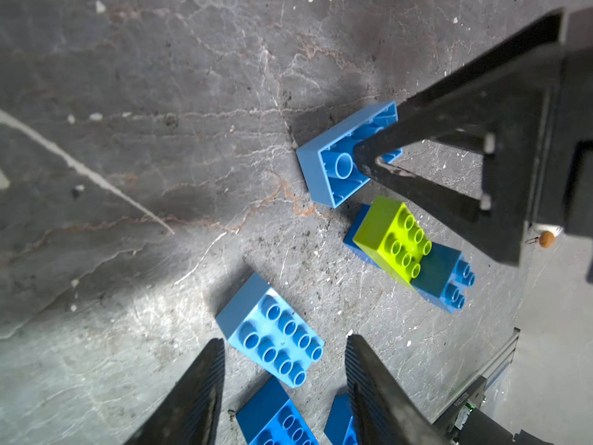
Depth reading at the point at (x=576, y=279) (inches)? 21.5 inches.
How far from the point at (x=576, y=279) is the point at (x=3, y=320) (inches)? 32.5 inches.
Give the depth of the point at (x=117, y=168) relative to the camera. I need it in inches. 3.7 inches.
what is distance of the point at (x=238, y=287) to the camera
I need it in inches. 5.4 inches.
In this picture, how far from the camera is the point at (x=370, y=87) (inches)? 6.4 inches.
